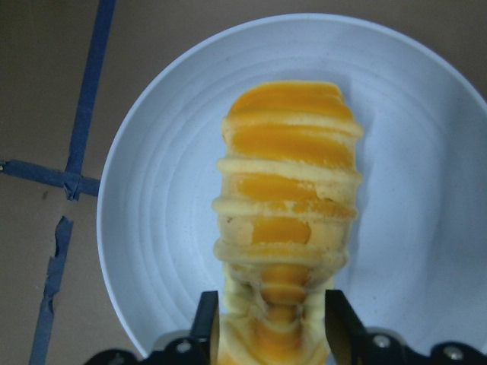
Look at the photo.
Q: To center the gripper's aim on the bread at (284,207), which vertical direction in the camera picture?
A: up
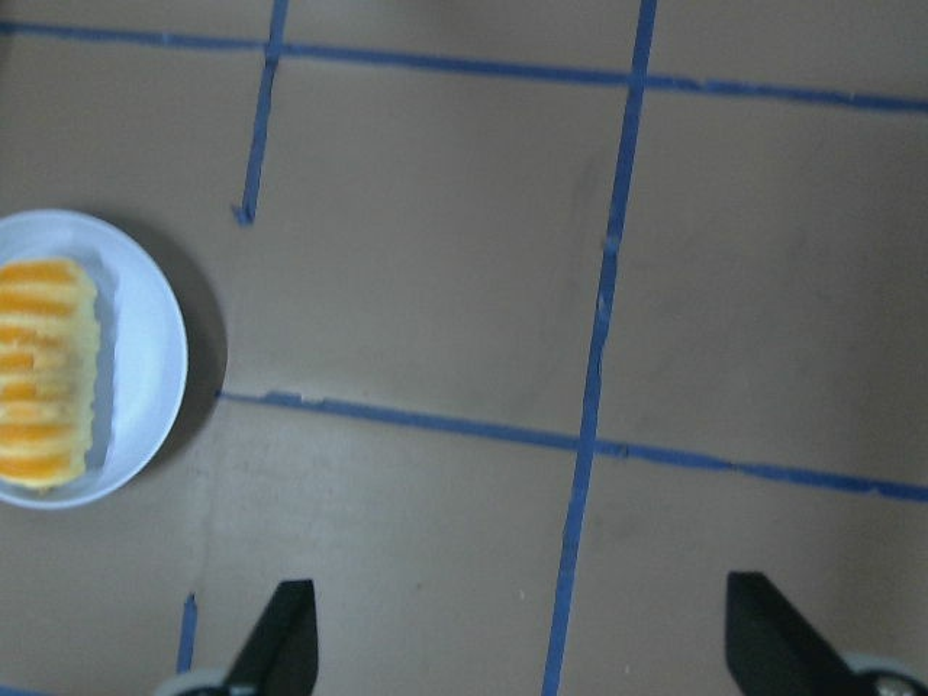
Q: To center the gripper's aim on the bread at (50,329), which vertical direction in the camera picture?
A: up
